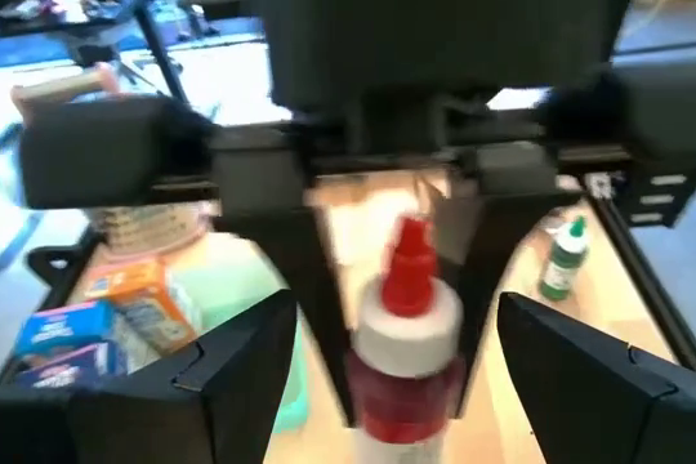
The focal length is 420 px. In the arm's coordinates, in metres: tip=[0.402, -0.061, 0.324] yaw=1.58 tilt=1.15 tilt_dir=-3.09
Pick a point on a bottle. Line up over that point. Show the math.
Bottle: pixel (406, 366)
Going straight down, the gripper lands at: (395, 309)
Error right in the image ≈ 0.002 m
Error up in the image ≈ -0.013 m
Image right, in the arm's axes = (cos(yaw), sin(yaw)) = (cos(1.58), sin(1.58)) = (-0.009, 1.000)
Image up, in the arm's axes = (-sin(yaw), cos(yaw)) = (-1.000, -0.009)
Move = error right × image right + error up × image up = 0.002 × (-0.009, 1.000) + (-0.013) × (-1.000, -0.009) = (0.013, 0.002) m
Goal = tip + move = (0.402, -0.061) + (0.013, 0.002) = (0.415, -0.059) m
Length of the move = √(0.013² + 0.002²) = 0.013 m
Lined up before moving (within 0.02 m)? 0.013 < 0.02, so yes
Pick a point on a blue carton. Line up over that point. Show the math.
Blue carton: pixel (85, 366)
Going straight down, the gripper lands at: (395, 309)
Error right in the image ≈ -0.252 m
Error up in the image ≈ 0.103 m, after correcting for the viewing angle (in raw pixels, the point is below the landing spot)
Image right, in the arm's axes = (cos(yaw), sin(yaw)) = (cos(1.58), sin(1.58)) = (-0.009, 1.000)
Image up, in the arm's axes = (-sin(yaw), cos(yaw)) = (-1.000, -0.009)
Move = error right × image right + error up × image up = -0.252 × (-0.009, 1.000) + 0.103 × (-1.000, -0.009) = (-0.101, -0.253) m
Goal = tip + move = (0.402, -0.061) + (-0.101, -0.253) = (0.301, -0.314) m
Length of the move = √((-0.101)² + (-0.253)²) = 0.272 m
Lined up before moving (within 0.02 m)? 0.272 ≥ 0.02, so no
